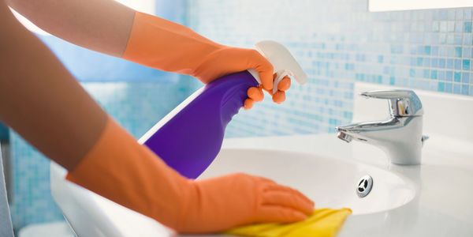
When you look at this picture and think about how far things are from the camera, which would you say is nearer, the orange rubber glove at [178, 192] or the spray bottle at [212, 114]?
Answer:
The orange rubber glove
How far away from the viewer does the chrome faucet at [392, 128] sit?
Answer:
129 centimeters
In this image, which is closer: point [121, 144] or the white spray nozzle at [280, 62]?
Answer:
Point [121, 144]
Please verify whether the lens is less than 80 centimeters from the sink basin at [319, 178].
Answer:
No
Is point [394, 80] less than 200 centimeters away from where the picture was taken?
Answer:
Yes
